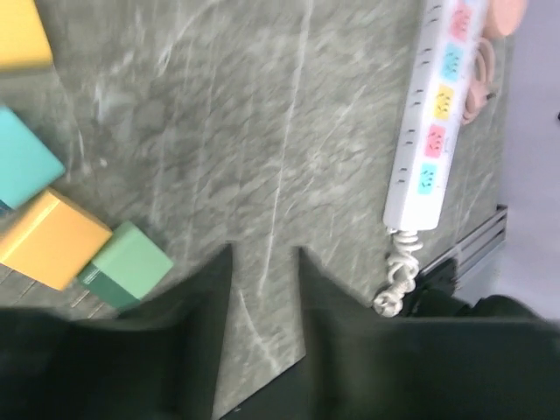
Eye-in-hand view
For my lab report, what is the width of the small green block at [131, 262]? 0.045 metres.
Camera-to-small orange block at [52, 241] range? 0.182 metres.
